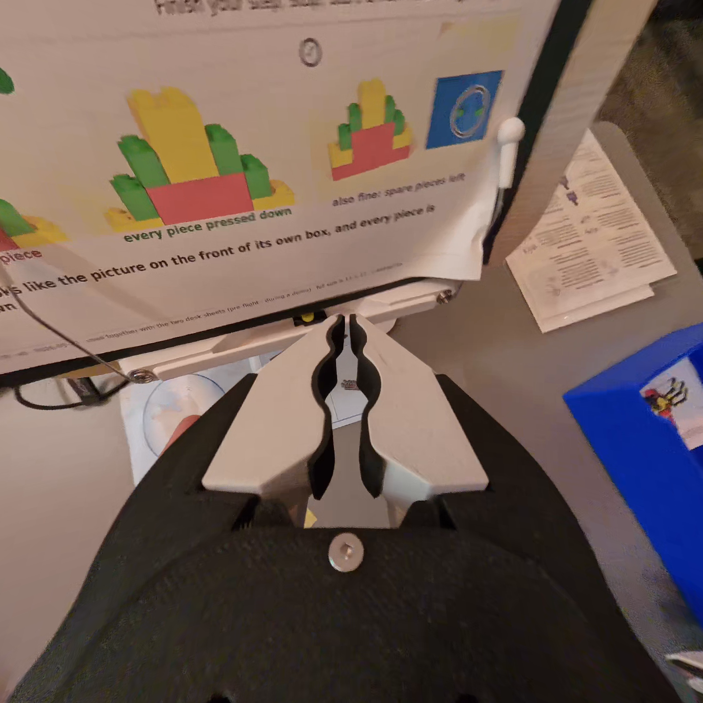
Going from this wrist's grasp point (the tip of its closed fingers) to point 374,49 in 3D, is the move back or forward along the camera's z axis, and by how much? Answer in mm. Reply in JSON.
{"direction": "back", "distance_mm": 54}

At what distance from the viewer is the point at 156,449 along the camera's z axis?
0.902ft

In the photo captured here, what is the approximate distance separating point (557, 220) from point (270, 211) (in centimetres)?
42.5

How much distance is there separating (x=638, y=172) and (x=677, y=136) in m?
1.77

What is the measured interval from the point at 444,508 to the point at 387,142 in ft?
0.44

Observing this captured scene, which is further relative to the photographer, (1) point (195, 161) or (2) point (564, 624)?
(1) point (195, 161)

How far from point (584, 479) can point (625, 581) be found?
0.335 feet

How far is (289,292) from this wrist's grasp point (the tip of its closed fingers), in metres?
0.04

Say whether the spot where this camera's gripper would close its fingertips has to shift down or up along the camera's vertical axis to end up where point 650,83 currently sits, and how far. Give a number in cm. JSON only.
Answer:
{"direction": "up", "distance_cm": 137.5}

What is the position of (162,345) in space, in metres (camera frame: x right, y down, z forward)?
(-0.105, -0.003, 0.163)

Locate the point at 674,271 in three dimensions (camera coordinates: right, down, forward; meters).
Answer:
(0.432, -0.107, 0.395)

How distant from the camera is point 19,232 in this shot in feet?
0.35

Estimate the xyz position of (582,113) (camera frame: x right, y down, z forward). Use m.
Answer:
(0.115, -0.119, 0.147)

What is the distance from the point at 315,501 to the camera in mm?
290

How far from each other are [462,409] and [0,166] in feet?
0.53

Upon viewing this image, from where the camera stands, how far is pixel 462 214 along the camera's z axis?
0.530 feet

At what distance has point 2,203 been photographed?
0.10 metres

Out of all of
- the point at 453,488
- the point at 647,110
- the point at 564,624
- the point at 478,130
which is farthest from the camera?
the point at 647,110

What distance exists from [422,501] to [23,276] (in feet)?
0.55

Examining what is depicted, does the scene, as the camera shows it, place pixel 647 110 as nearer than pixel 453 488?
No

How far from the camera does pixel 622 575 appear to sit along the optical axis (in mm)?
304

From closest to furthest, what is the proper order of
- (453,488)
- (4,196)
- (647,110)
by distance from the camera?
1. (453,488)
2. (4,196)
3. (647,110)

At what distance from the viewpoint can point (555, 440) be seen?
33.0 centimetres

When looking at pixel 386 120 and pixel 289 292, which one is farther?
pixel 289 292

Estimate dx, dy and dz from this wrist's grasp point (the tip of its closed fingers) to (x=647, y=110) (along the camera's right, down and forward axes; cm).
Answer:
(148.4, -119.3, 132.6)

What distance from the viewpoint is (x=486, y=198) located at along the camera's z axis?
15.5 centimetres

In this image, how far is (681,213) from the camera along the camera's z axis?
53.15 inches
